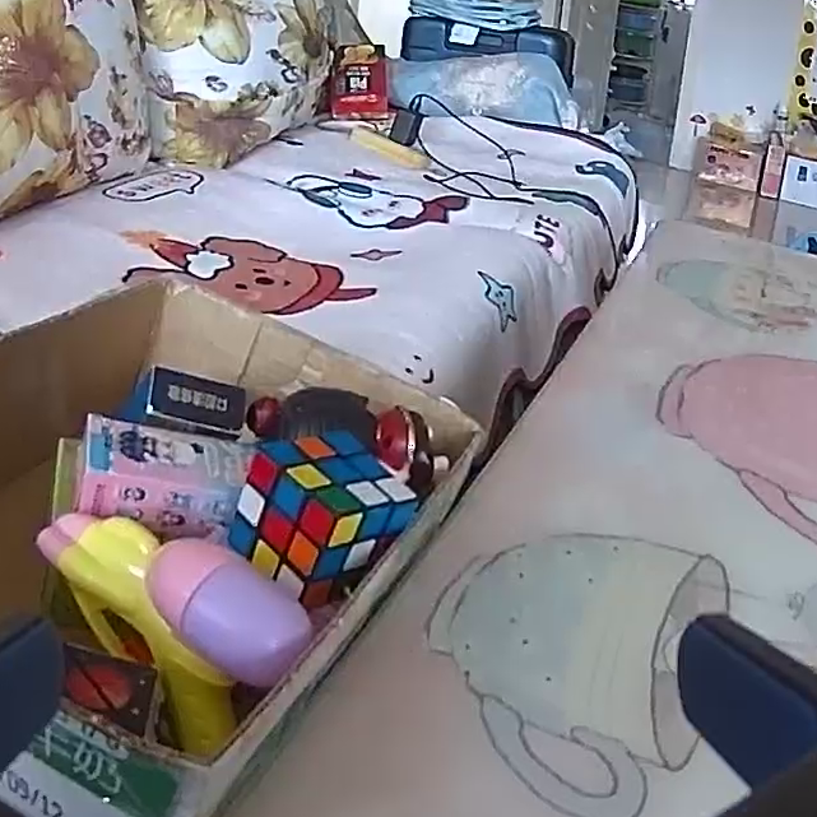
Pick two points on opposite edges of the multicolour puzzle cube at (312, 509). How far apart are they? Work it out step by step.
True span ≈ 6.0 cm
Endpoints: (254, 453), (368, 563)
Apparent span = √((368 − 254)² + (563 − 453)²) = 158 px
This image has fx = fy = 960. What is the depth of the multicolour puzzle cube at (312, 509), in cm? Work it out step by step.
Distance from the camera = focal length × true span ÷ apparent span = 960 × 6.0 ÷ 158 = 36.5 cm
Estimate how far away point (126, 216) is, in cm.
112.9
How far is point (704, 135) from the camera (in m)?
3.906
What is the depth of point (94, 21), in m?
1.094
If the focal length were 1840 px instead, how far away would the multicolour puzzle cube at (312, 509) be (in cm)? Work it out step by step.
Distance from the camera = focal length × true span ÷ apparent span = 1840 × 6.0 ÷ 158 = 69.9 cm
